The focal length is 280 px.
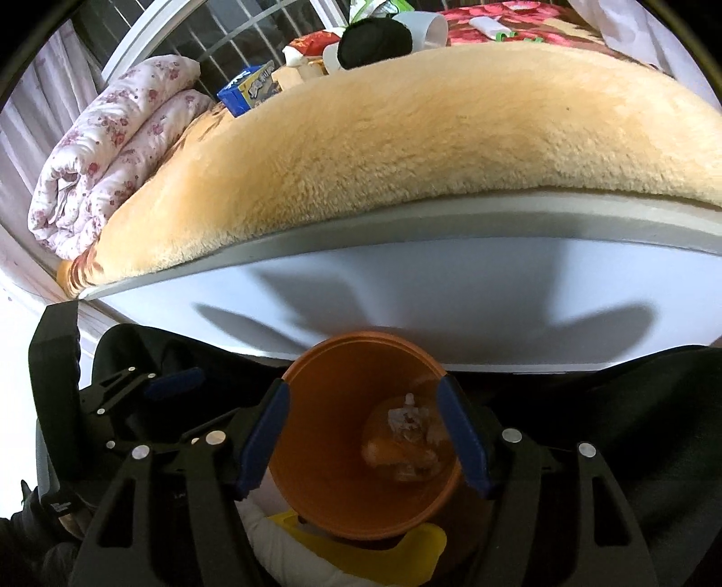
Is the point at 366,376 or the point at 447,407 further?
the point at 366,376

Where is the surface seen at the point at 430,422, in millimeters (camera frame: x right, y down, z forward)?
(111, 181, 429)

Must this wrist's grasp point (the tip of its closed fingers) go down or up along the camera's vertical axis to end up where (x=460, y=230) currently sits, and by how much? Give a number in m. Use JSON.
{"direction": "up", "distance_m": 0.081}

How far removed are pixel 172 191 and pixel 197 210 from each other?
0.166 ft

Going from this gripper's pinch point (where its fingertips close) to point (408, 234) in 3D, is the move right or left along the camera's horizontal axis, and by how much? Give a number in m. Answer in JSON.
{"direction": "right", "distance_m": 0.024}

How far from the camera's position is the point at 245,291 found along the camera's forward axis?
1.014ft

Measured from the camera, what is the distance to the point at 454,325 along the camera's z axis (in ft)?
0.960

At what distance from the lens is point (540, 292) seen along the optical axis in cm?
19.4

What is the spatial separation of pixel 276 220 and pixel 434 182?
0.086 meters

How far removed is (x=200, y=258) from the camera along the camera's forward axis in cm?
20.0

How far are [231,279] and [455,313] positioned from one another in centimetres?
24.1

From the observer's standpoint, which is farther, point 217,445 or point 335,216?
point 335,216

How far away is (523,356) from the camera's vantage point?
0.336 meters

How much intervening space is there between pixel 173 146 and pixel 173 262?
508 mm

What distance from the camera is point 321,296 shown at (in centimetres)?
28.7

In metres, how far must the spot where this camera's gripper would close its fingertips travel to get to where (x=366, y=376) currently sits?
0.297

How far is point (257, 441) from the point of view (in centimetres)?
7.7

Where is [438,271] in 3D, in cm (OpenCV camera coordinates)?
(5.7, -3.2, 20.5)

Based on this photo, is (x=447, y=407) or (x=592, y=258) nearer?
(x=447, y=407)

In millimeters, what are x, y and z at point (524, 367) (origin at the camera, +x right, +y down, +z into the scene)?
(246, 83, 369)

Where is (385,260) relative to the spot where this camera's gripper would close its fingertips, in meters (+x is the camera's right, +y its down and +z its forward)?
(0.015, -0.076, 0.075)

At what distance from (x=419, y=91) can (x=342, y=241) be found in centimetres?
9.9

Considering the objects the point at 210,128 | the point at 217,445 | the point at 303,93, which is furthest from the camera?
the point at 210,128

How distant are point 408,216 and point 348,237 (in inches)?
1.61

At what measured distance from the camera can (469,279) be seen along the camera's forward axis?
0.205 m

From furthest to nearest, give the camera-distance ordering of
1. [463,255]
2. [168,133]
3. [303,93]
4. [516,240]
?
1. [168,133]
2. [463,255]
3. [516,240]
4. [303,93]

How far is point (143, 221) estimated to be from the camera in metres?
0.189
